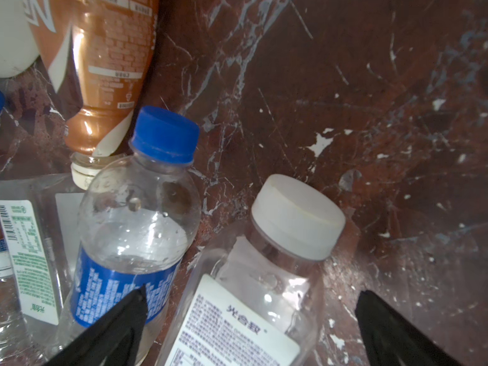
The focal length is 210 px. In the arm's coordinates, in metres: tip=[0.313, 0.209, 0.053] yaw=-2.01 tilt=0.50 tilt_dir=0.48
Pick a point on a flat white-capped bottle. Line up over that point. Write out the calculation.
Flat white-capped bottle: at (281, 249)
Where the gripper would land: (248, 295)
Gap right in the picture ≈ 0.015 m
Gap up in the picture ≈ 0.024 m
Picture right, in the arm's axes = (cos(yaw), sin(yaw)) = (cos(-2.01), sin(-2.01)) = (-0.425, -0.905)
Picture up, in the arm's axes = (-sin(yaw), cos(yaw)) = (0.905, -0.425)
Move = gap right × picture right + gap up × picture up = 0.015 × (-0.425, -0.905) + 0.024 × (0.905, -0.425) = (0.015, -0.024) m
Target = tip + move = (0.313, 0.209) + (0.015, -0.024) = (0.328, 0.185) m
Distance to move = √(0.015² + (-0.024)²) = 0.028 m
Lined up to begin with (within 0.02 m)? 0.028 ≥ 0.02, so no
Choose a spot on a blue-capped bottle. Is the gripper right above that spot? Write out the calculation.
Blue-capped bottle: at (137, 223)
Where the gripper would land: (248, 295)
Gap right in the picture ≈ -0.055 m
Gap up in the picture ≈ 0.027 m
Picture right, in the arm's axes = (cos(yaw), sin(yaw)) = (cos(-2.01), sin(-2.01)) = (-0.425, -0.905)
Picture up, in the arm's axes = (-sin(yaw), cos(yaw)) = (0.905, -0.425)
Move = gap right × picture right + gap up × picture up = -0.055 × (-0.425, -0.905) + 0.027 × (0.905, -0.425) = (0.048, 0.038) m
Target = tip + move = (0.313, 0.209) + (0.048, 0.038) = (0.361, 0.247) m
Distance to move = √(0.048² + 0.038²) = 0.061 m
Lined up (within 0.02 m)? 0.061 ≥ 0.02, so no
